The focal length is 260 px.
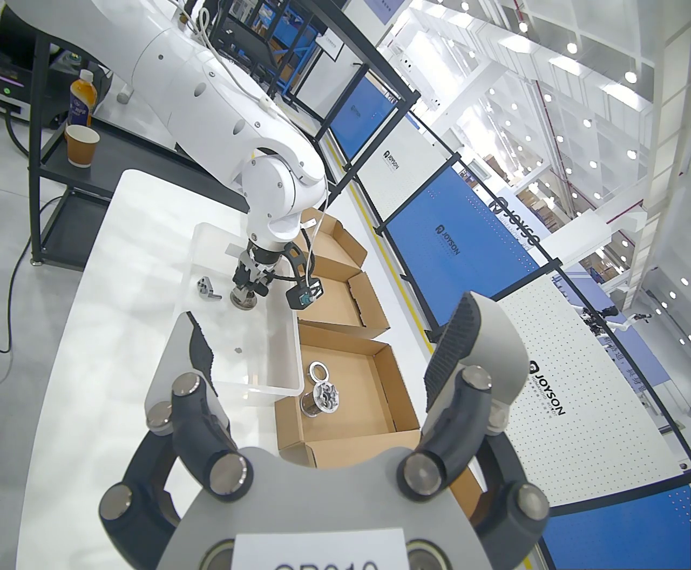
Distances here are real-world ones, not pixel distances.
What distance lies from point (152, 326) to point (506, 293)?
2564 mm

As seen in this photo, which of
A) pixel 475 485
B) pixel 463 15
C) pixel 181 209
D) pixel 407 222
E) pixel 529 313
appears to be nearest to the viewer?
pixel 475 485

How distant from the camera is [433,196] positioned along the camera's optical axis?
345.6cm

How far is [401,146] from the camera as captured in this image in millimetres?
4107

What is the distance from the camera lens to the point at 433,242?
3166 mm

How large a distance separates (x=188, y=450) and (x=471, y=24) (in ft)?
21.907

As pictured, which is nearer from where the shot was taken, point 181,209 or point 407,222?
point 181,209

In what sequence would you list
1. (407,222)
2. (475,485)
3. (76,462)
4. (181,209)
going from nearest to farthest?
1. (76,462)
2. (475,485)
3. (181,209)
4. (407,222)

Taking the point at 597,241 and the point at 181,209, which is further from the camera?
the point at 597,241

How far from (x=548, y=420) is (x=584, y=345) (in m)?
0.588

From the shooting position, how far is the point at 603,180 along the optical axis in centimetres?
416.2

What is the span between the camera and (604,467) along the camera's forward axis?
4.558 feet

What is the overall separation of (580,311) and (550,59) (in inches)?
152.93

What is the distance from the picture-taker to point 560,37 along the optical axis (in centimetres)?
324.3

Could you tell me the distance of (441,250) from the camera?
3056mm

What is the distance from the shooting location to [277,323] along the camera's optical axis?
51.6 centimetres

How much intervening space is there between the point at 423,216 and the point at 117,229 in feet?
11.210

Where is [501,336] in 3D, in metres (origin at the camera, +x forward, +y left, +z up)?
(0.081, -0.052, -0.017)

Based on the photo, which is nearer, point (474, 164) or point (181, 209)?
point (181, 209)

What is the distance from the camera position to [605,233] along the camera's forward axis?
3.772m

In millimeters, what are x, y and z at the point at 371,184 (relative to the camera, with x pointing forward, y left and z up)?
(4202, -572, 1569)

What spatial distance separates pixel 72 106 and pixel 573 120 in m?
6.082

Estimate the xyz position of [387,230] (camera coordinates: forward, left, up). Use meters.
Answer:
(3.654, -0.721, 0.703)
